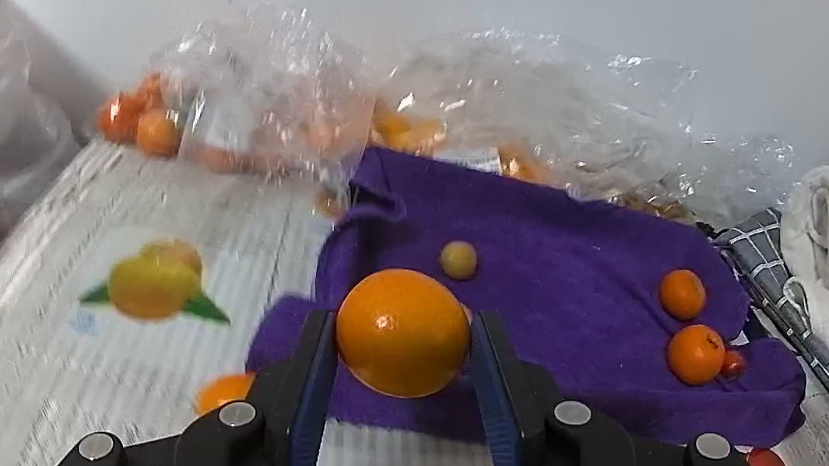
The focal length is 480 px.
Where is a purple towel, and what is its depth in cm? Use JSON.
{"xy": [572, 274], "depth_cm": 34.7}
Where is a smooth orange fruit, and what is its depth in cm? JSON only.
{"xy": [403, 334], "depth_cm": 10.7}
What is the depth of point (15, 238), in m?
0.232
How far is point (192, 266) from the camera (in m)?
0.264
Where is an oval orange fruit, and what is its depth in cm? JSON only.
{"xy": [680, 292], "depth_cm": 32.2}
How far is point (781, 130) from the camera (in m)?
0.487
